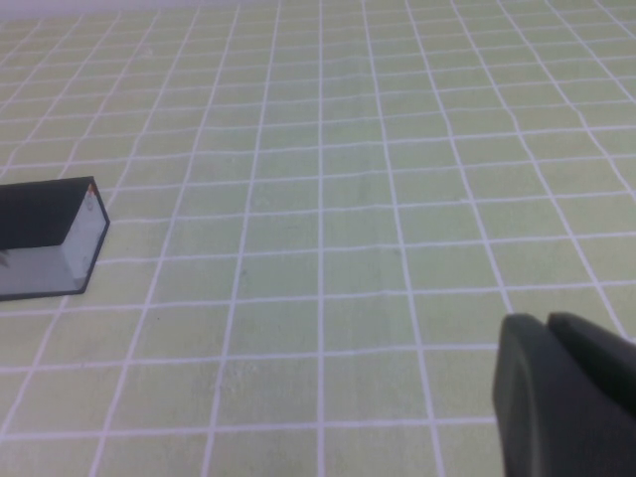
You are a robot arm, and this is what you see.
I'm trying to figure out if pixel (99,461) or the case at (50,238) is closer to the camera. Which? Tell me briefly.
Should be pixel (99,461).
From where this photo was taken, how far away is pixel (164,350)? Tell me briefly.
I'd say 302 mm.
How far away does pixel (201,417) sit from the point where this was shot? Tell me briefly.
Around 270 mm.
Tell me which of pixel (277,171) and pixel (322,308) is more distant from the lens. Tell me briefly.
Probably pixel (277,171).
